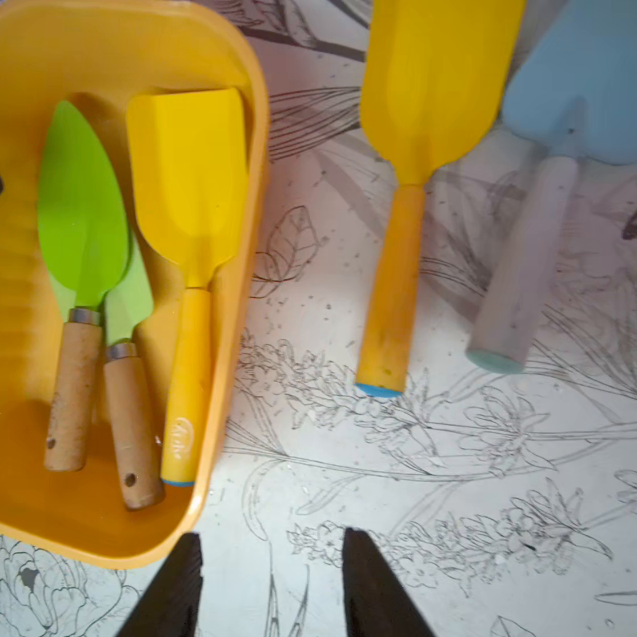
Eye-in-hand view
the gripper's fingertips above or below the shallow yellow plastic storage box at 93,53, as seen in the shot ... Below.
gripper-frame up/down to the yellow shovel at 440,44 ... Up: 12.5 cm.
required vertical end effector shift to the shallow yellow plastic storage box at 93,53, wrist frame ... Up: 12.2 cm.
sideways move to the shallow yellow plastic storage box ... Left: 9.6 cm.
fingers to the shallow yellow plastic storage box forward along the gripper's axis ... 18.0 cm.
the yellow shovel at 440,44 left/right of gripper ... Right.
